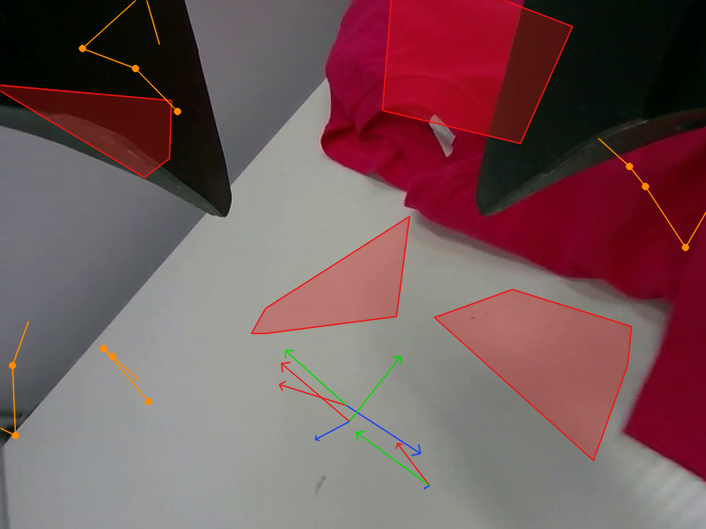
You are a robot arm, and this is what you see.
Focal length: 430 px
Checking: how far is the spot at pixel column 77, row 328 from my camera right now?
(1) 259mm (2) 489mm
2
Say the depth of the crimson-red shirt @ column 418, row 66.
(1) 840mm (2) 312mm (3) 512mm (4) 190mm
2
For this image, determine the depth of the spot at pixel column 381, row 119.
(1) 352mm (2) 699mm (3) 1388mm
1
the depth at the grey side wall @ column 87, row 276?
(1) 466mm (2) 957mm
1
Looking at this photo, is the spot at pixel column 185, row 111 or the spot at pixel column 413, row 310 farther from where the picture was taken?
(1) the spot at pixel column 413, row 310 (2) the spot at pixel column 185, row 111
1
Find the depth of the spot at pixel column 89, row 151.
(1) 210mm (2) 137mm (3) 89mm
3
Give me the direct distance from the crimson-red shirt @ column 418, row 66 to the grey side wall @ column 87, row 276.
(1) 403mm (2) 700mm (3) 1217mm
1
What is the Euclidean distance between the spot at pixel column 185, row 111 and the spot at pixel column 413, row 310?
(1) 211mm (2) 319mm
1
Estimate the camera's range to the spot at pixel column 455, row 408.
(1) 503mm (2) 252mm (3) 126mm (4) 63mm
2
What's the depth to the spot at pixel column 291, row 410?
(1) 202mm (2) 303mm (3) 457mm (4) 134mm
2
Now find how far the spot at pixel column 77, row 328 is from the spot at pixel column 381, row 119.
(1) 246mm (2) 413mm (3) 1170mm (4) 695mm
2
